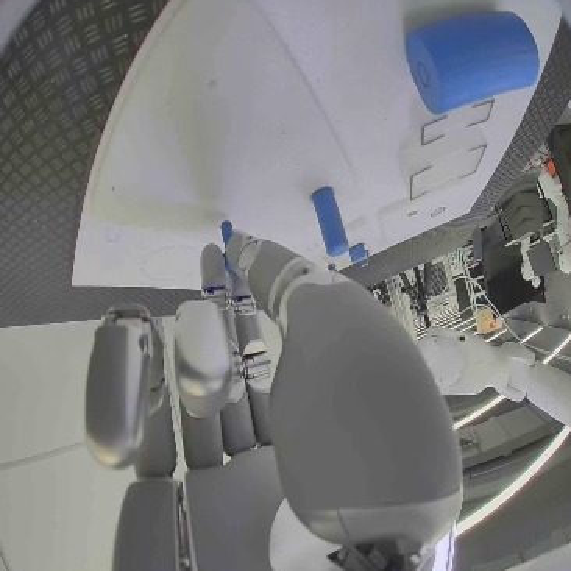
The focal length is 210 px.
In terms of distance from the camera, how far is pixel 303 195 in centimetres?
16.4

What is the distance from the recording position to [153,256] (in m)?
0.170

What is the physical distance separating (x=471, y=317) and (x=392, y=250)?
135.31 inches

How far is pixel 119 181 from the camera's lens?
9.2 cm

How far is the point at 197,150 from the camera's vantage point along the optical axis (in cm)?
9.9

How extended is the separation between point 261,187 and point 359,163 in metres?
0.072

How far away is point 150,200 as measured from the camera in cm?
11.5

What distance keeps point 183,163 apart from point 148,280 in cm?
14.3

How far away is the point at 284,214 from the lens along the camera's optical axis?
180mm

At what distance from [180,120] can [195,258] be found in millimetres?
132

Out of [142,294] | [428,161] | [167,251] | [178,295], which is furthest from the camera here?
[178,295]

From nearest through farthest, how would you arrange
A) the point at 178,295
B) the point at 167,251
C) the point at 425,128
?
the point at 425,128 → the point at 167,251 → the point at 178,295

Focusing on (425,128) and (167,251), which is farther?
(167,251)

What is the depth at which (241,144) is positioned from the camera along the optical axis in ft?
0.348

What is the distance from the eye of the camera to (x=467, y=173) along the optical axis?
0.533ft

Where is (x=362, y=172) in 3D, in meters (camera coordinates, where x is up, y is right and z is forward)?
(0.072, 0.059, 0.151)

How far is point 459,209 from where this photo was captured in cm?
25.5

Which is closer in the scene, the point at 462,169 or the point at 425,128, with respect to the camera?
the point at 425,128

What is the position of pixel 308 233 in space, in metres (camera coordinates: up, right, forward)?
(0.045, 0.024, 0.222)

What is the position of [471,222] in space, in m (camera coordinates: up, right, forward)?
(0.122, 0.391, 0.336)

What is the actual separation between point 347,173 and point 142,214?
0.148 metres

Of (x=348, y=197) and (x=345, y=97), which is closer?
(x=345, y=97)
